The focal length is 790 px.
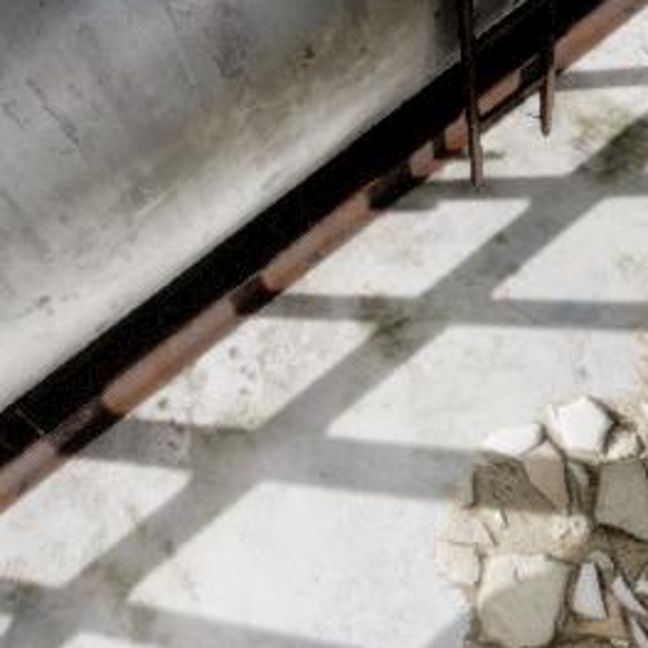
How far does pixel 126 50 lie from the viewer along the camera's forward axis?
121 inches

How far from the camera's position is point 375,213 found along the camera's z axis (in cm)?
559

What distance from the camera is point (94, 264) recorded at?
11.9 ft

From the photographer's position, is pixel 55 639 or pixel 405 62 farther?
pixel 55 639

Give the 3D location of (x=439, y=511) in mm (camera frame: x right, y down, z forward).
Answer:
(550, 937, 4616)

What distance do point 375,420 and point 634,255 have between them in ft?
6.00

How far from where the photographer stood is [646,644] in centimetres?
410

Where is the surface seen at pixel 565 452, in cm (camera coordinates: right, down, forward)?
(119, 61, 465)

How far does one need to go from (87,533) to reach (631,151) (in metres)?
4.21

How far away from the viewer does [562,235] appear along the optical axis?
5307 mm

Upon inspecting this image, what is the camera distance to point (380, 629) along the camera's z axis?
4.38m

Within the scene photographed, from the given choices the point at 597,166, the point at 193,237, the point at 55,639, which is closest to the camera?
the point at 193,237

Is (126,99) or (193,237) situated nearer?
(126,99)

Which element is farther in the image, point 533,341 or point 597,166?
point 597,166

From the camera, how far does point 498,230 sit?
5.40 metres

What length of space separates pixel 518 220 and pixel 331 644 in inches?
109

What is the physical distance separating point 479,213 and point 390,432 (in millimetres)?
1625

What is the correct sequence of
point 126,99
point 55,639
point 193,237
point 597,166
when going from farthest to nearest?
point 597,166, point 55,639, point 193,237, point 126,99

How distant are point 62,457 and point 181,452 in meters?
0.80

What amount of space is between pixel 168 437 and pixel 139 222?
185 cm

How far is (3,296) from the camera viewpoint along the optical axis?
3355 millimetres

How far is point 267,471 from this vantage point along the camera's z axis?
4.85 meters

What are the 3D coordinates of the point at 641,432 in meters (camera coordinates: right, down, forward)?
(1.55, 0.49, 4.62)
